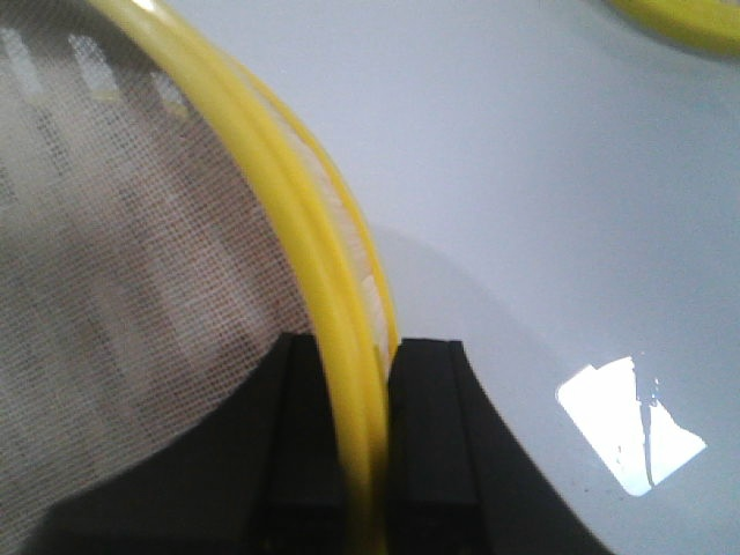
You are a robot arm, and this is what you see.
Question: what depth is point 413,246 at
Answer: Around 269 millimetres.

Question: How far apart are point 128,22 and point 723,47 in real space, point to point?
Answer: Around 287 millimetres.

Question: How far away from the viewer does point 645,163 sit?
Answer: Around 272 millimetres.

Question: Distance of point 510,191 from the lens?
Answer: Around 272 millimetres.

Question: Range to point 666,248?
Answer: Around 266 millimetres.

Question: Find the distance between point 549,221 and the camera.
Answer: Around 269 millimetres.

